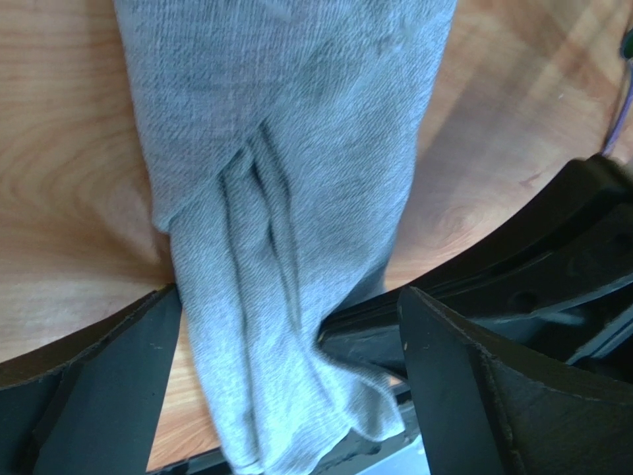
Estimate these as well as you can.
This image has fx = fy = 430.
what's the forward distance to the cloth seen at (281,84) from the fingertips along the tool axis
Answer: 2.3 centimetres
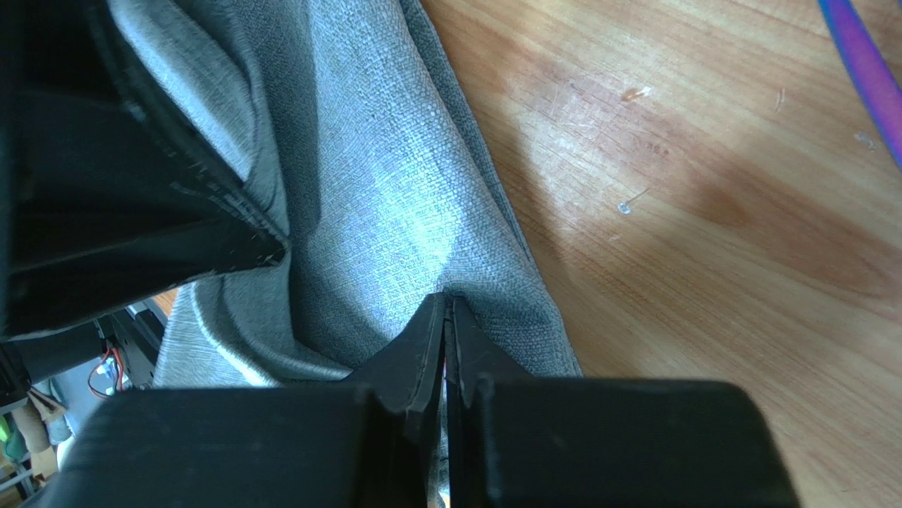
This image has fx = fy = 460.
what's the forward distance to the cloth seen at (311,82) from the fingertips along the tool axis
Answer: 5.9 centimetres
